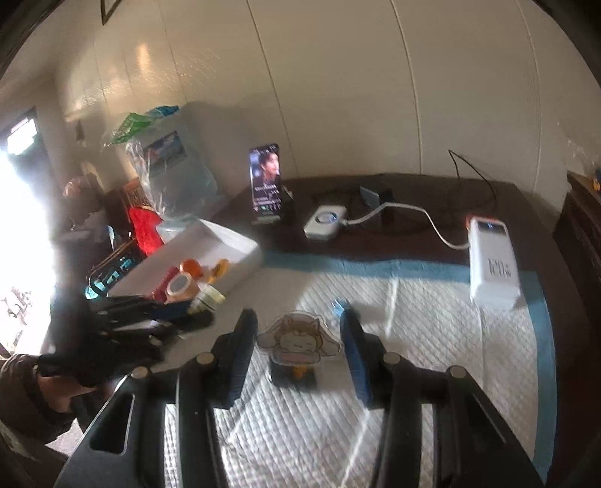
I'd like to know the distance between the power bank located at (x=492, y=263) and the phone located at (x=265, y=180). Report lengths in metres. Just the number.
0.457
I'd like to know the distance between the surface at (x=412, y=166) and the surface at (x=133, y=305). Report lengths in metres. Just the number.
0.682
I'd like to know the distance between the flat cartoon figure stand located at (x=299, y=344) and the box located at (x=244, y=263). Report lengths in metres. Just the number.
0.269
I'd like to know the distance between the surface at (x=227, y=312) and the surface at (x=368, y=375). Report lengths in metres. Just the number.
0.295
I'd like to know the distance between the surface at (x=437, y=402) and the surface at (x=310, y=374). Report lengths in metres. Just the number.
0.179
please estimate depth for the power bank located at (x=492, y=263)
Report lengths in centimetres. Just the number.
21.7
